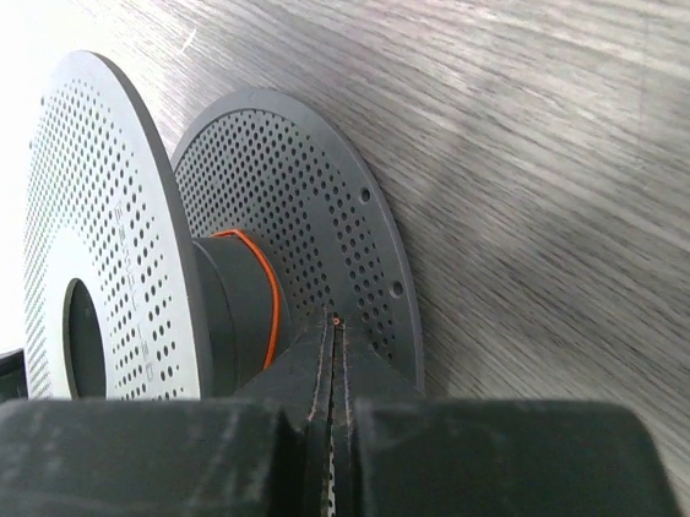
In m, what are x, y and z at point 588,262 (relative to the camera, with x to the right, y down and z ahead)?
(0.054, 0.001, 0.106)

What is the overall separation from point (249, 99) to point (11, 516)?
180mm

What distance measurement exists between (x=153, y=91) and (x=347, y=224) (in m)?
0.184

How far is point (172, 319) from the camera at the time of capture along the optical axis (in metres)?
0.116

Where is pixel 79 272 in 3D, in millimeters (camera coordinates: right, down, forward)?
(-90, 5, 162)

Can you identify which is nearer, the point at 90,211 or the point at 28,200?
the point at 90,211

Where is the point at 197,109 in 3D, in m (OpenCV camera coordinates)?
(-0.073, -0.074, 0.238)

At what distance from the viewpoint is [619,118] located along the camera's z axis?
0.095m

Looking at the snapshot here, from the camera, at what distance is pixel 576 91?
10.0 cm

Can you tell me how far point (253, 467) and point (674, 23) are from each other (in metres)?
0.100

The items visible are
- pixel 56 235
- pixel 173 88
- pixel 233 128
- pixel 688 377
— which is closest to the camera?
pixel 688 377

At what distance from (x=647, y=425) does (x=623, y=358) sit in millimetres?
16

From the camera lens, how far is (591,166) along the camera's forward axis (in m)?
0.101

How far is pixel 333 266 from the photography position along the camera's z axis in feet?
0.542

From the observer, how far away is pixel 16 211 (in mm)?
710

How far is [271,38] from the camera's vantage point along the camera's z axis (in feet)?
0.581

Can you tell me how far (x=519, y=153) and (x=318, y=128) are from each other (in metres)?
0.073

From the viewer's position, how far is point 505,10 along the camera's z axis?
0.107m

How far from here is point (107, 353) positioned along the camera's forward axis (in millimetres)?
150

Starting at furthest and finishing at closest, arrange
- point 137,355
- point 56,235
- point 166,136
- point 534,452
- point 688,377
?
1. point 166,136
2. point 56,235
3. point 137,355
4. point 688,377
5. point 534,452

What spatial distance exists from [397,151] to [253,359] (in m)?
0.094

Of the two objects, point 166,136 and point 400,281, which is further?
point 166,136
